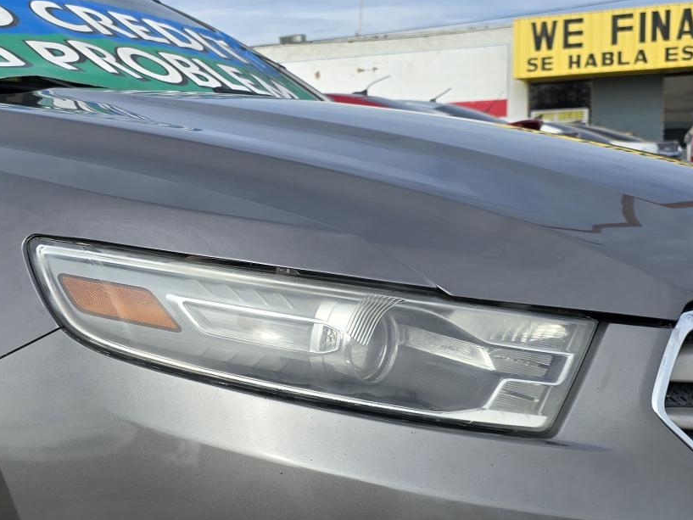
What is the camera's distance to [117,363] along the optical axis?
1387 mm

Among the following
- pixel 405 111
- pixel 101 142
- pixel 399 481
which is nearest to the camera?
pixel 399 481

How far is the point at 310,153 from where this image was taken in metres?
1.74

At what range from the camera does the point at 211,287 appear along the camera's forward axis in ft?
4.67

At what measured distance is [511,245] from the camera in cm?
147

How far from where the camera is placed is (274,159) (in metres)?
1.64

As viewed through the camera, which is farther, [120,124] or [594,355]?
[120,124]

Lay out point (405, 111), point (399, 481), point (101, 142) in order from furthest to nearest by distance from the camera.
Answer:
point (405, 111), point (101, 142), point (399, 481)

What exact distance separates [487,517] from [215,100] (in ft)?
3.90

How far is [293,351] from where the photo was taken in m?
1.38

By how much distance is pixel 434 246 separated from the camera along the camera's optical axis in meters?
1.45

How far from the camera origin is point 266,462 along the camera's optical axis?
132 centimetres

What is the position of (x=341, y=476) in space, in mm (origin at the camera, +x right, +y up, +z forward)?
(-6, -226, 1316)

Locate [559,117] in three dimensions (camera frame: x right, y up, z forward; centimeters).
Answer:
(541, 366, 3364)

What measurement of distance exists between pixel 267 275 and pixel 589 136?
49.8 feet

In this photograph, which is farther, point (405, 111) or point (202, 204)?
point (405, 111)

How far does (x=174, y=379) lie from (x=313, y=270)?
0.20 m

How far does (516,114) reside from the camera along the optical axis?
34.3 meters

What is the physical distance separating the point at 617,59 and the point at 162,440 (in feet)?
108

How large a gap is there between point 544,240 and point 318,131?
1.90 ft

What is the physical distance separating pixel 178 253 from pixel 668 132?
34534 millimetres

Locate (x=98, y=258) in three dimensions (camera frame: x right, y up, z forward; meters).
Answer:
(-0.29, 0.00, 1.45)
